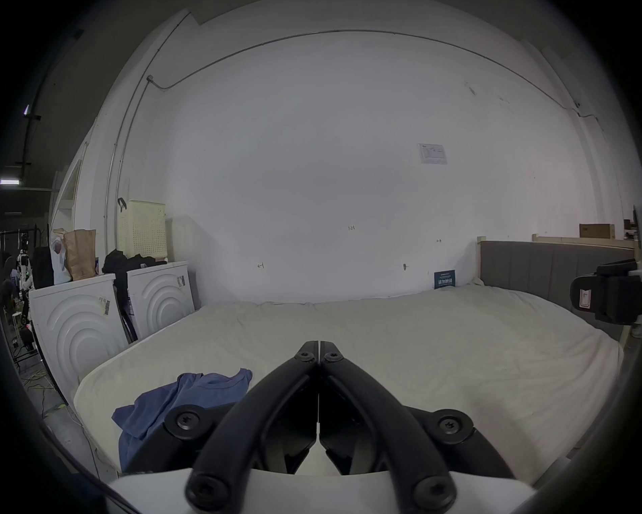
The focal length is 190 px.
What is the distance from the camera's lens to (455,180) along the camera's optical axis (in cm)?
110.9

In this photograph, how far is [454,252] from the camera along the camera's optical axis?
45.38 inches

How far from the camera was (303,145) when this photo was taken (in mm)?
1206

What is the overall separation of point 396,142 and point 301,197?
2.593 ft

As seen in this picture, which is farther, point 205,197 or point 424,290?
point 205,197

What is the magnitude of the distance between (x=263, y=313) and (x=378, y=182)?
1.096m

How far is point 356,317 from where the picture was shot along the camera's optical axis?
886mm

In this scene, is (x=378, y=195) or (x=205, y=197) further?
(x=205, y=197)

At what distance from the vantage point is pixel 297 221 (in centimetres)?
125.5

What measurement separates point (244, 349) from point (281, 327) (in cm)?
22.2

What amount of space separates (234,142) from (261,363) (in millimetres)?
1531

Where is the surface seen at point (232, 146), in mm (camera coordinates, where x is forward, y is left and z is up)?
(1260, 705, 880)

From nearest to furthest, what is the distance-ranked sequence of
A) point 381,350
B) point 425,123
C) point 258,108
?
point 381,350 < point 425,123 < point 258,108

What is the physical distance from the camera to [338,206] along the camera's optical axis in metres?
1.220

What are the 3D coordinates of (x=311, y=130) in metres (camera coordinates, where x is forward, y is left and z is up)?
(1.190, 0.071, 0.910)

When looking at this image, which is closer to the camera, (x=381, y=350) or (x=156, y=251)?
(x=381, y=350)

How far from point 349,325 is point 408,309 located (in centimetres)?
33.0

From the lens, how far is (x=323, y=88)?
3.746 feet

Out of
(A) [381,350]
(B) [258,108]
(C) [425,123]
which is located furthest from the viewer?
(B) [258,108]

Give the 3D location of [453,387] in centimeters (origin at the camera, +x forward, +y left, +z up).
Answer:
(32.6, -32.9, -32.5)

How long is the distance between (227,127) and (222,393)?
1.777 m

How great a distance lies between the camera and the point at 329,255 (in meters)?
1.249

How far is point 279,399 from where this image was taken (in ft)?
0.187
